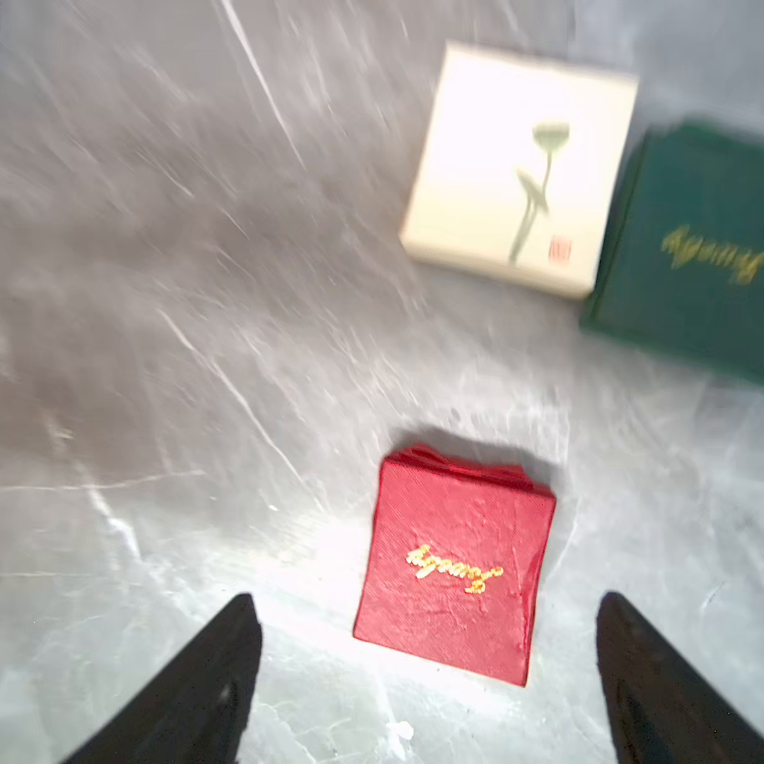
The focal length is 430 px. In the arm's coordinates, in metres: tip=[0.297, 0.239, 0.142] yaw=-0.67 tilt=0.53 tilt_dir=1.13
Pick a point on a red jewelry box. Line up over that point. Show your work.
Red jewelry box: pixel (463, 516)
Going straight down, the gripper lands at: (459, 499)
Error right in the image: about 0.002 m
Error up in the image: about -0.007 m
Image right, in the arm's axes = (cos(yaw), sin(yaw)) = (cos(-0.67), sin(-0.67)) = (0.784, -0.621)
Image up, in the arm's axes = (-sin(yaw), cos(yaw)) = (0.621, 0.784)
Move = error right * image right + error up * image up = 0.002 * (0.784, -0.621) + (-0.007) * (0.621, 0.784) = (-0.003, -0.007) m
Target = tip + move = (0.297, 0.239) + (-0.003, -0.007) = (0.294, 0.232) m
Length of the move = sqrt((-0.003)^2 + (-0.007)^2) = 0.008 m
Already lined up (within 0.02 m)? 0.008 < 0.02, so yes
